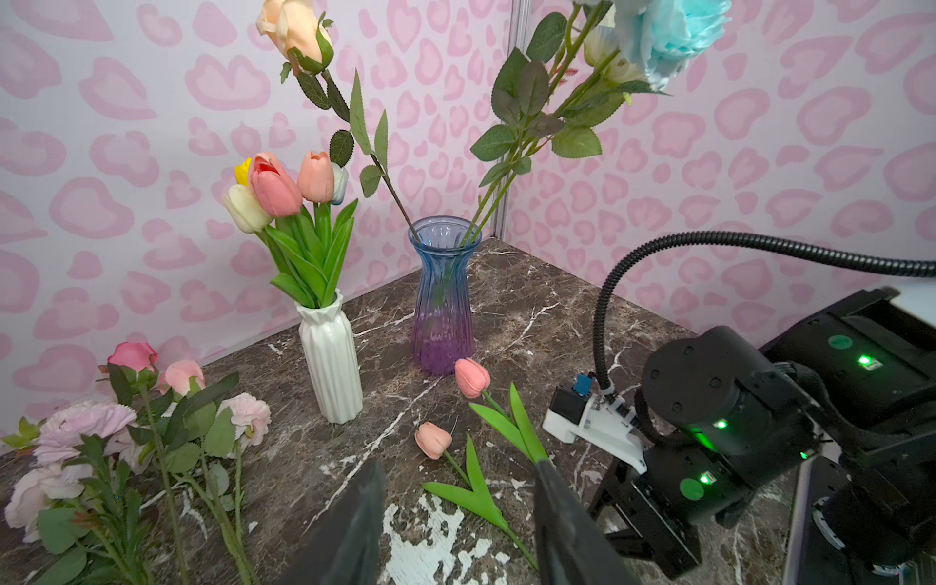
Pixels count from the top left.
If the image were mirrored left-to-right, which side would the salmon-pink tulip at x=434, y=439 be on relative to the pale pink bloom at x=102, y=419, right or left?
Left
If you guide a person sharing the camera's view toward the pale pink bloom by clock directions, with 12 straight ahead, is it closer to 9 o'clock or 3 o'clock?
9 o'clock
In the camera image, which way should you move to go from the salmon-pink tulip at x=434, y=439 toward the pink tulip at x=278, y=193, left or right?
Left
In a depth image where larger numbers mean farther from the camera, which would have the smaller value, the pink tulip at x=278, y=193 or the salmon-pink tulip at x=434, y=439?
The pink tulip
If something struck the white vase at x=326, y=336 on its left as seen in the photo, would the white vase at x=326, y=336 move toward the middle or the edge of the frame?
The middle
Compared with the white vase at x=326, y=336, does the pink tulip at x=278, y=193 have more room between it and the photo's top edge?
No
